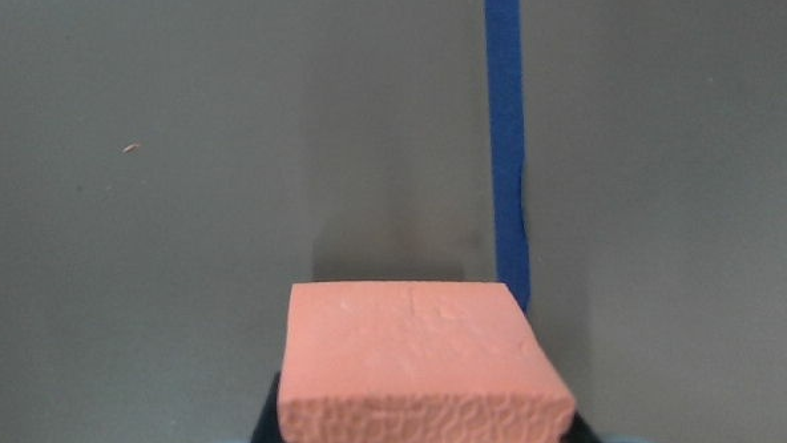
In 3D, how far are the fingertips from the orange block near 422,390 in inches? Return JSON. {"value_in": 1.8}
